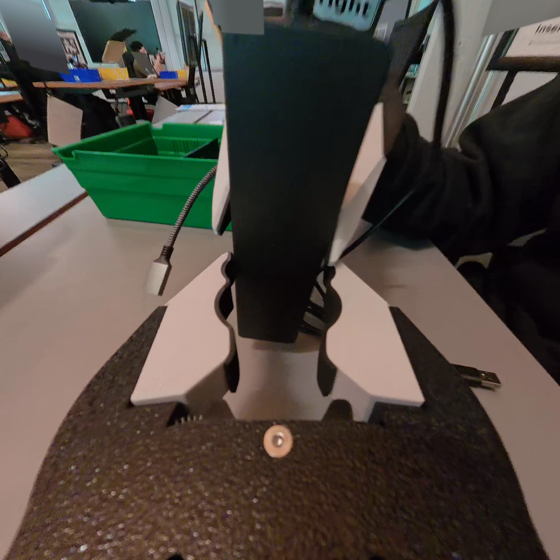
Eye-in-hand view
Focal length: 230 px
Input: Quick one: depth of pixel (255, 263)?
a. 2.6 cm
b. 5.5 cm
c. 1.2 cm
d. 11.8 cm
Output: d.
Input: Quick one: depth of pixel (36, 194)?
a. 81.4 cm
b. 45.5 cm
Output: b.
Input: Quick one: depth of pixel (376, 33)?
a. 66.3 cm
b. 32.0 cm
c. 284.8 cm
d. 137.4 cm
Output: d.
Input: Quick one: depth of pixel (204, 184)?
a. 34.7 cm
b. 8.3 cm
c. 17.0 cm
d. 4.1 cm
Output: c.
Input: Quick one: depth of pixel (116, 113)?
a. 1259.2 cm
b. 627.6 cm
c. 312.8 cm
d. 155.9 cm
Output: c.
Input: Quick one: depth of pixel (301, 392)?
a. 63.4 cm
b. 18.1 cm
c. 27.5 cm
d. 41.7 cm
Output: b.
